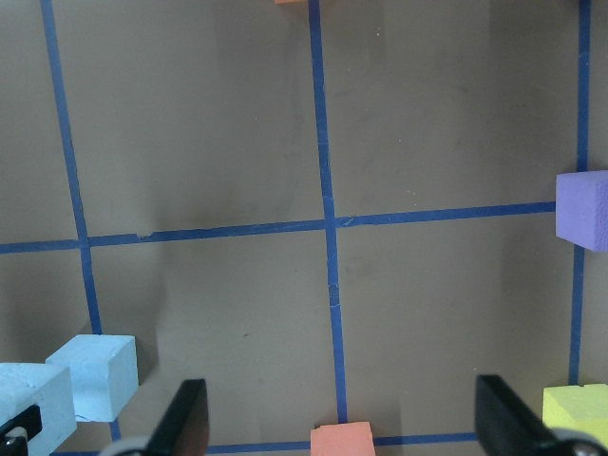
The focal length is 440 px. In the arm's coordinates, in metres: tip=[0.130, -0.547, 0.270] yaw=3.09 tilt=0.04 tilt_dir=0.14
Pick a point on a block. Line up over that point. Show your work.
Block: pixel (102, 361)
Spot straight below the gripper: (329, 254)
Offset right in the picture ≈ -0.206 m
Offset up in the picture ≈ -0.084 m
Picture right, in the arm's axes = (cos(yaw), sin(yaw)) = (cos(3.09), sin(3.09)) = (-0.999, 0.052)
Picture up, in the arm's axes = (-sin(yaw), cos(yaw)) = (-0.052, -0.999)
Move = offset right × picture right + offset up × picture up = -0.206 × (-0.999, 0.052) + (-0.084) × (-0.052, -0.999) = (0.210, 0.073) m
New position = tip + move = (0.130, -0.547) + (0.210, 0.073) = (0.340, -0.474) m
Length of the move = √(0.210² + 0.073²) = 0.222 m
Lined up to begin with (within 0.02 m)? 0.222 ≥ 0.02, so no
